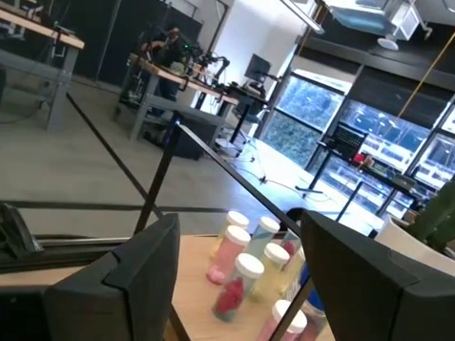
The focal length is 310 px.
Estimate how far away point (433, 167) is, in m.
4.017
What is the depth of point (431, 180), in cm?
400.6
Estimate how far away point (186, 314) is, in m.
0.277
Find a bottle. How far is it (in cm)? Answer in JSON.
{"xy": [248, 272], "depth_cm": 27.2}
